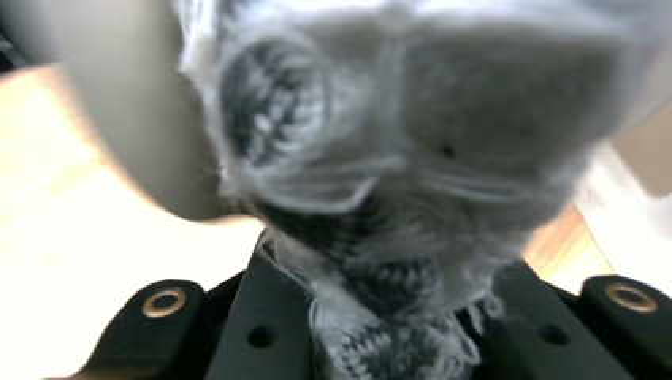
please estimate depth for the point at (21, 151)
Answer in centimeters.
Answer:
About 25.5 centimeters
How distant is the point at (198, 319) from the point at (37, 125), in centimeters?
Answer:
About 30.8 centimeters
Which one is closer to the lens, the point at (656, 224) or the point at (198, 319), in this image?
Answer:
The point at (198, 319)
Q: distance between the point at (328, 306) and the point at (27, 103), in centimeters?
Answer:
About 36.4 centimeters
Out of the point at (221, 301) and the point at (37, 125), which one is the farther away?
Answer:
The point at (37, 125)
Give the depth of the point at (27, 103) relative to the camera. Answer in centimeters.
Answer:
About 29.3 centimeters
